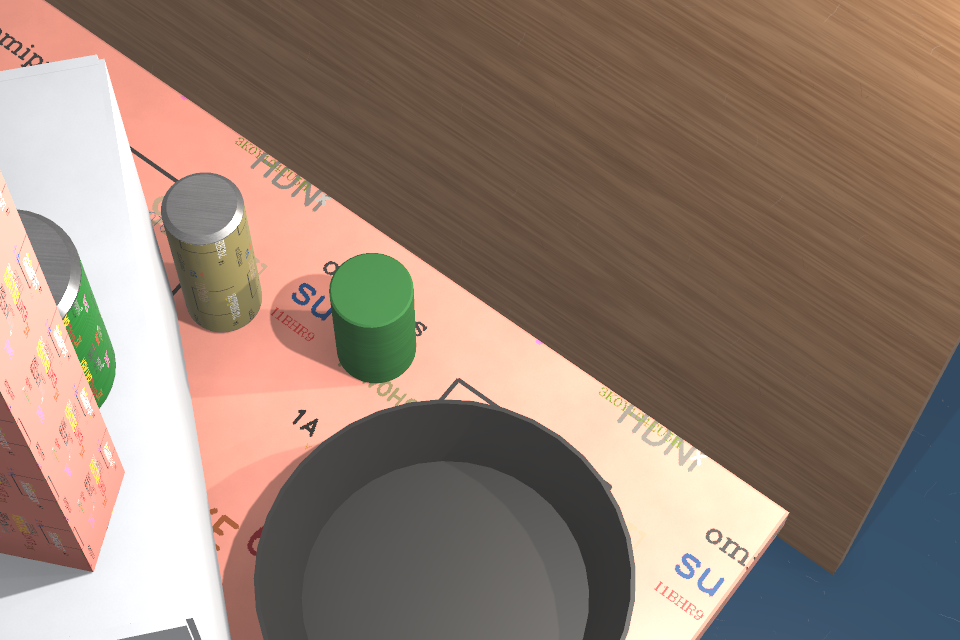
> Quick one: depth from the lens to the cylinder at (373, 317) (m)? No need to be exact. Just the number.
1.2
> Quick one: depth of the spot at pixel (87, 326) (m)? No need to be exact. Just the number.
0.9
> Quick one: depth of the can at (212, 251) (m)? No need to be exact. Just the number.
1.2
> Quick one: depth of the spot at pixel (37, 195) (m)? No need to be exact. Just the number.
1.0
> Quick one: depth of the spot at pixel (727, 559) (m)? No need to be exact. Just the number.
1.3
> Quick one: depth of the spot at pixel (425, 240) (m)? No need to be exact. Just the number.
2.1
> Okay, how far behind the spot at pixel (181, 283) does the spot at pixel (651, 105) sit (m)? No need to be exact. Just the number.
0.3
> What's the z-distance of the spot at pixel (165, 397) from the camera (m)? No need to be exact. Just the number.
1.0
